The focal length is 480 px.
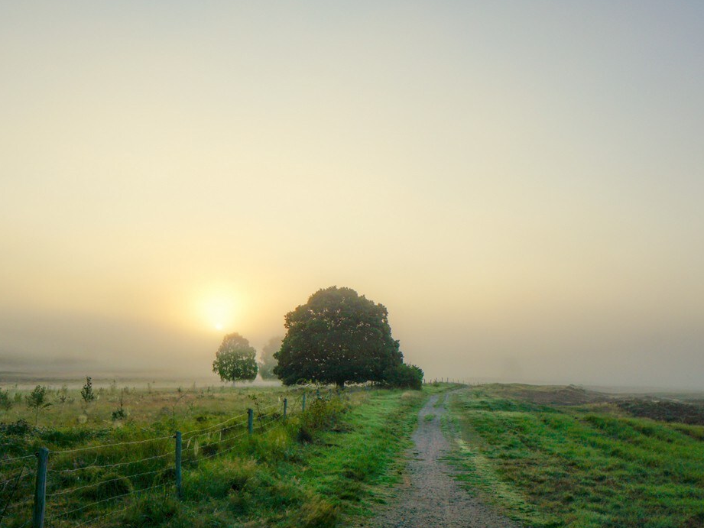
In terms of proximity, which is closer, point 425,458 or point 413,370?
point 425,458

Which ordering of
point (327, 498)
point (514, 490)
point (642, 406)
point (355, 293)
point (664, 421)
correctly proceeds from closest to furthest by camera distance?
point (327, 498), point (514, 490), point (664, 421), point (642, 406), point (355, 293)

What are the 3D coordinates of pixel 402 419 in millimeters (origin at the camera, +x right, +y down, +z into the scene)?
(3170, 10061, 30400)

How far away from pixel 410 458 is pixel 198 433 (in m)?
8.08

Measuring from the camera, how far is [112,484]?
10887 mm

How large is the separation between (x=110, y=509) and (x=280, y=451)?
670 centimetres

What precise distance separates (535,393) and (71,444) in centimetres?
6979

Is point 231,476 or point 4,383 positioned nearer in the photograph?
point 231,476

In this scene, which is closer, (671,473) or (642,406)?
(671,473)

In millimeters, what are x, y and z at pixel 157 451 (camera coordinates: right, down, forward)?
(-5338, 5178, 12761)

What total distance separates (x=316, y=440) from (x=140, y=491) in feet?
31.4

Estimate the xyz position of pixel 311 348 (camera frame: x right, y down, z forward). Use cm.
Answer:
(-494, 1035, 5662)

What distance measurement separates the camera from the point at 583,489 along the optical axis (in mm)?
13877

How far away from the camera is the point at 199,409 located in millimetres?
27887

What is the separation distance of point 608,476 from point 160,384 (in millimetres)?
68957

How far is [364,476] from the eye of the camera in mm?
14727

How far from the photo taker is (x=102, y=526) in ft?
27.4

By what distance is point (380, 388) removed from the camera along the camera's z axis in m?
60.1

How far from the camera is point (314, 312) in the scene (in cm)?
5905

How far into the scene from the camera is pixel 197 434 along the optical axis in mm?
15186

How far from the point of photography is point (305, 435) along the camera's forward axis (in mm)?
18703

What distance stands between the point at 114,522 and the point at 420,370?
64425 mm

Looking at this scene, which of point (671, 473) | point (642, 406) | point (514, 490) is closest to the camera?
point (514, 490)
